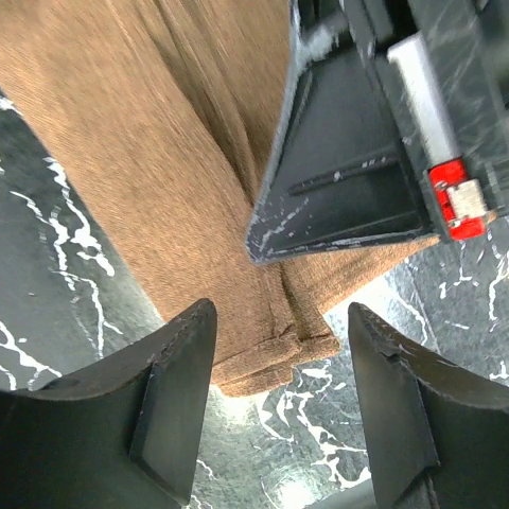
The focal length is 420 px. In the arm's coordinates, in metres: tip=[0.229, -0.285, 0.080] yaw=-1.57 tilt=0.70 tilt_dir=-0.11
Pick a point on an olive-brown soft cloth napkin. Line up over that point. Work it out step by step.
Olive-brown soft cloth napkin: at (153, 95)
Going straight down, the gripper lands at: (278, 291)
Offset right in the image ≈ -0.053 m
Offset up in the image ≈ 0.081 m
Image right, in the arm's axes = (cos(yaw), sin(yaw)) = (cos(-1.57), sin(-1.57)) = (0.001, -1.000)
Image up, in the arm's axes = (-sin(yaw), cos(yaw)) = (1.000, 0.001)
Move = offset right × image right + offset up × image up = -0.053 × (0.001, -1.000) + 0.081 × (1.000, 0.001) = (0.081, 0.053) m
Goal = tip + move = (0.229, -0.285) + (0.081, 0.053) = (0.310, -0.232) m
Length of the move = √(0.081² + 0.053²) = 0.097 m
Already lined up (within 0.02 m)? 0.097 ≥ 0.02, so no
